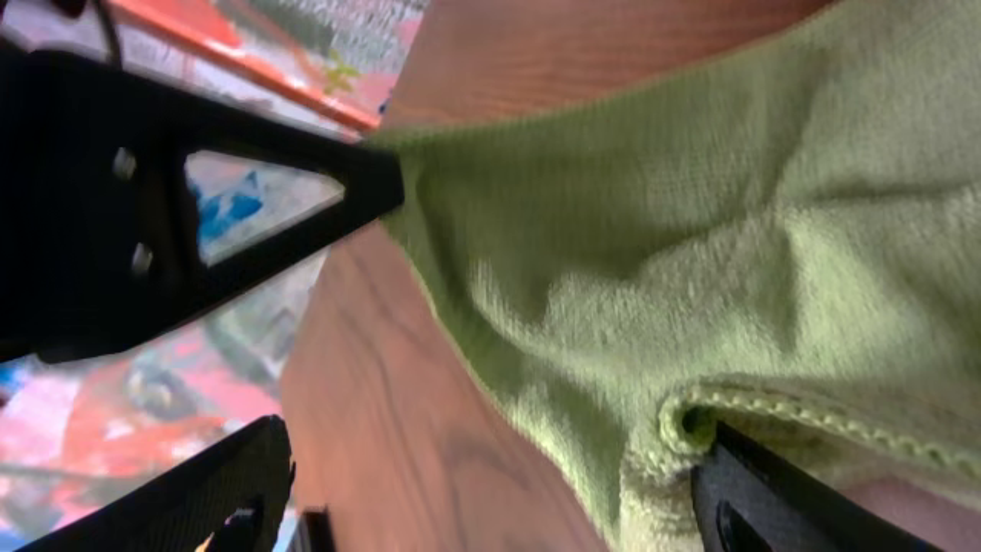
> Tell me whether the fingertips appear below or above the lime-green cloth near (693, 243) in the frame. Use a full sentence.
In the frame, the fingertips are below the lime-green cloth near (693, 243).
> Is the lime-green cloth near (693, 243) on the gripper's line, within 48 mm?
no
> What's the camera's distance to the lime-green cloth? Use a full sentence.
In this image, the depth of the lime-green cloth is roughly 177 mm.
